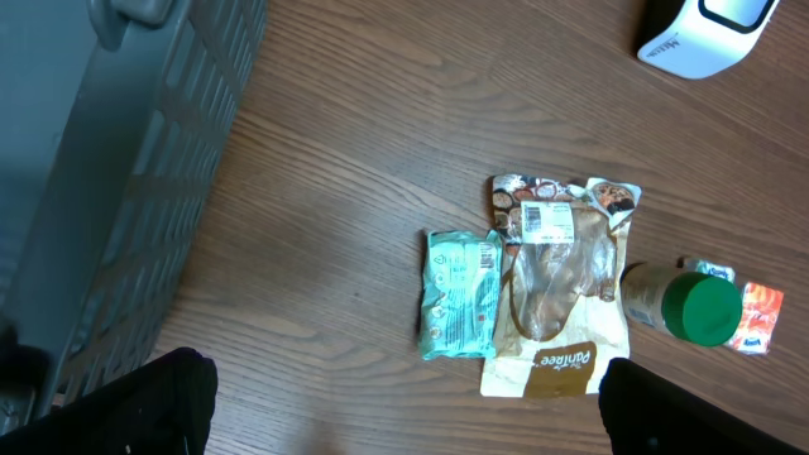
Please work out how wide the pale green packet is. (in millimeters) 69
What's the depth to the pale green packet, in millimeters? 383
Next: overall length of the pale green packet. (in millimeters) 115
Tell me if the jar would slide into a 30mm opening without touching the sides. No.
